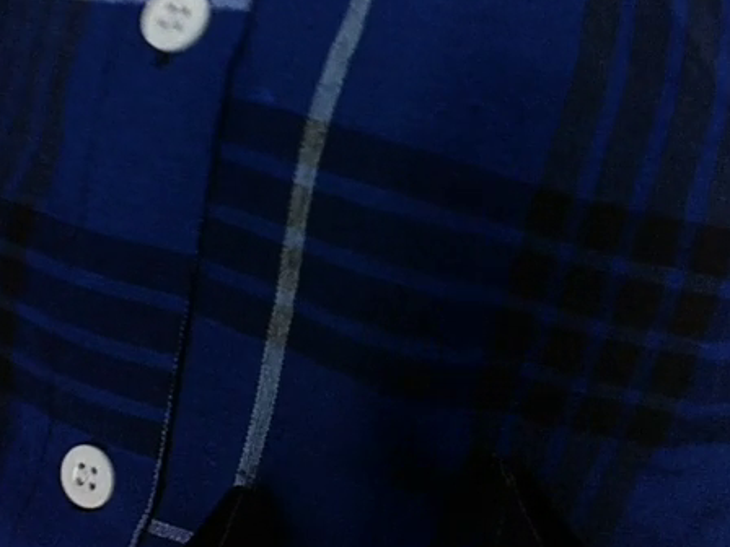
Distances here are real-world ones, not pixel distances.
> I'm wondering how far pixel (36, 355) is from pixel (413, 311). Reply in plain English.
Measured in 3D, the distance from pixel (413, 311) to pixel (36, 355) is 76 mm.
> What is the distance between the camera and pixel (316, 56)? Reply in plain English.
Along the camera's viewing axis, pixel (316, 56) is 91 mm out.
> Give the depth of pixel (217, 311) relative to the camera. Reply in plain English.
Judging by eye, pixel (217, 311) is 96 mm from the camera.
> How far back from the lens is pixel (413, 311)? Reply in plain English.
Pixel (413, 311) lies at roughly 92 mm from the camera.
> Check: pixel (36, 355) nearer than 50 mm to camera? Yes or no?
No.
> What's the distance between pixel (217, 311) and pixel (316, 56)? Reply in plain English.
The real-world distance between pixel (217, 311) and pixel (316, 56) is approximately 48 mm.
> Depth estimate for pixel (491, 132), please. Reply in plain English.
In camera coordinates, pixel (491, 132) has a depth of 88 mm.
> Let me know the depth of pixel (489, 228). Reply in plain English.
Judging by eye, pixel (489, 228) is 90 mm from the camera.
